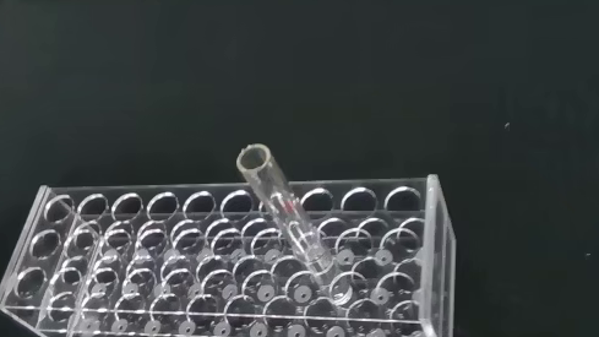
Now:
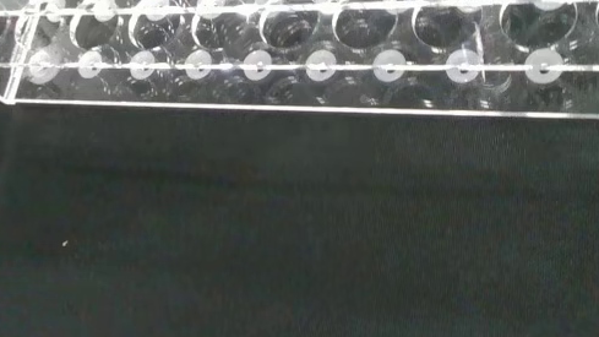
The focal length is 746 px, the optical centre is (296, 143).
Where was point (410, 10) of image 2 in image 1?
[304, 305]
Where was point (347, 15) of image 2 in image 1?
[272, 302]
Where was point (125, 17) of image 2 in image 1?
[141, 303]
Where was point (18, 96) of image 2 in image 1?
out of view
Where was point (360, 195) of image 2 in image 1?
out of view
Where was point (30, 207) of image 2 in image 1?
out of view
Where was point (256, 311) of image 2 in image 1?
out of view
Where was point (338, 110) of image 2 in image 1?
out of view
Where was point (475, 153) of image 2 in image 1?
out of view
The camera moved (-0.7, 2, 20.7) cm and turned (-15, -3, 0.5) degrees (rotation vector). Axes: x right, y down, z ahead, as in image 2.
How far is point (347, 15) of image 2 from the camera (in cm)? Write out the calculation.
In image 1: (272, 302)
Lens distortion: small
With the camera's turn undone = (272, 302) rotated by (15, 3, -0.5) degrees = (312, 104)
Parallax in y = 104 - 15 = 89 px
Pixels from centre = 104 - 143 = -39 px
Depth = (focal length * move down - pixels from centre * move ahead) / parallax = (746 * 2 - (-39) * 20.7) / 89 = (1492 - (-807.3)) / 89 = 2299.3 / 89 = 25.8 cm
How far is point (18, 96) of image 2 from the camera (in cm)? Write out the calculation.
In image 1: out of view, so can't triangulate
Depth by eye ≈ 29.7 cm
